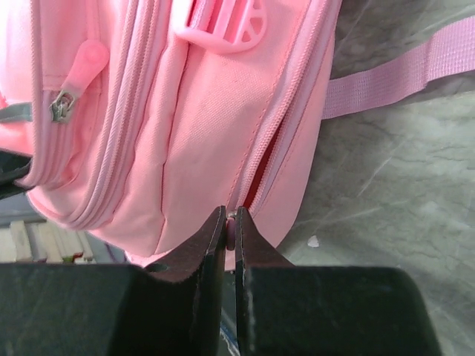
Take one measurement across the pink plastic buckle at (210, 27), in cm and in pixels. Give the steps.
Real size ≈ 4.1 cm
Edges: (174, 27), (266, 27)
Size in the image = 266 - 174 = 92 px
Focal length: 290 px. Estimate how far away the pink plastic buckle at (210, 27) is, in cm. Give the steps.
Depth = focal length · real size / size in the image = 290 · 4.1 / 92 = 12.9 cm
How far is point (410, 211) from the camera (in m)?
0.16
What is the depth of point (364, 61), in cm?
18.0
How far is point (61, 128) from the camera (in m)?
0.15
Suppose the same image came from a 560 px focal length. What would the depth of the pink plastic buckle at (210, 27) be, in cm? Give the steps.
Depth = focal length · real size / size in the image = 560 · 4.1 / 92 = 25.0 cm
